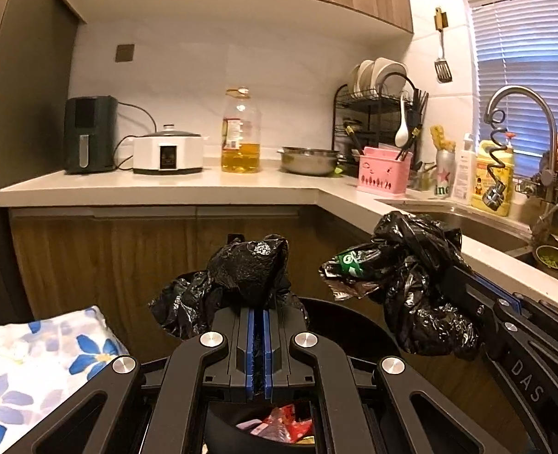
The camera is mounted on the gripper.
Prompt: How much distance lies between the green wrapper at pixel (350, 264) and the bag at pixel (248, 273), point to point, in m? Number only.
Response: 0.077

Prompt: Tell me: the surface at (275, 18) or the green wrapper at pixel (350, 264), which is nearer the camera?
Response: green wrapper at pixel (350, 264)

Prompt: From this vantage point, how far off is the round black bin at pixel (354, 329), in m? Number only.
Response: 0.336

Prompt: Guess how far the bag at pixel (248, 273) is from the lens. In m, please. Number only.
Response: 0.103

Prompt: Am I right that the surface at (256, 80) is closer to the camera than the surface at (40, 313), or not?
Response: no

Prompt: Measure how far the surface at (275, 18) and the round black bin at pixel (354, 329) are from each other. In m, please. Number only.
Response: 1.302

